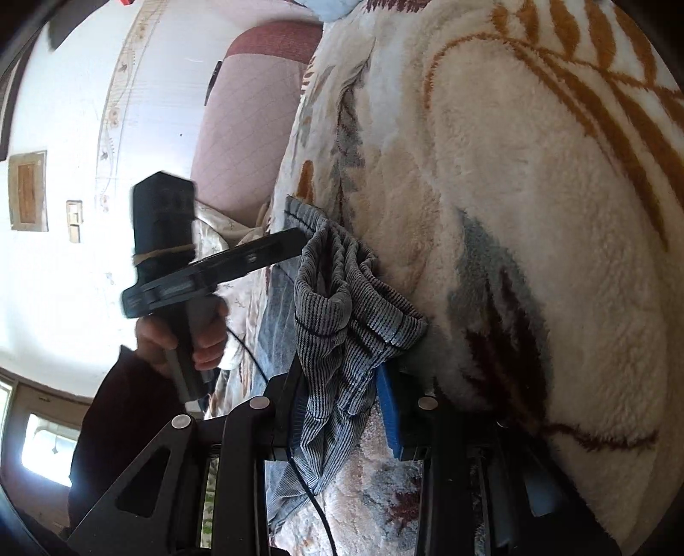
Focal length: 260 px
A straight line from the patterned rug near [376, 492] to the pants near [337, 308] would be one hundred two millimetres long.
The additional distance from the camera to the padded pink headboard near [247, 120], beyond the surface at [176, 440], is three hundred forty-three millimetres.
Between the surface at [177, 321] and the patterned rug near [376, 492], the lens is nearest to the patterned rug near [376, 492].
The estimated depth of the surface at [365, 214] from the camera is one hundred forty-five millimetres.
Of the surface at [201, 438] and the pants near [337, 308], the more distant from the viewpoint is the pants near [337, 308].
As far as I can tell, the surface at [420, 288] is one hundred four millimetres from the camera.
